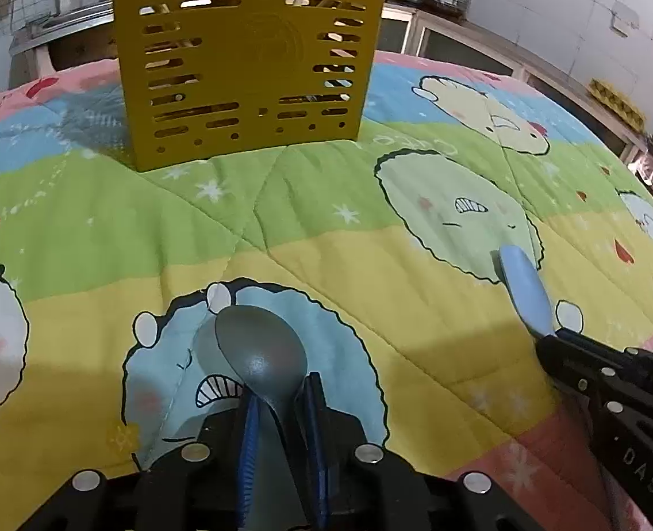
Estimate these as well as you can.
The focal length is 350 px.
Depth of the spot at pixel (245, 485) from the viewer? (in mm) approximately 68 millimeters
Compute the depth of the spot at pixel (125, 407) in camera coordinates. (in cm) approximately 10.1 centimeters
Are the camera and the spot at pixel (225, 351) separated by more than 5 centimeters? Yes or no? yes
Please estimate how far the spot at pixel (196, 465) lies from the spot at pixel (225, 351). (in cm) approximately 5.5 centimeters
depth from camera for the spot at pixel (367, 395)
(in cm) approximately 12.1 centimeters
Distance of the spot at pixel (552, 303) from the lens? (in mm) approximately 172 millimeters
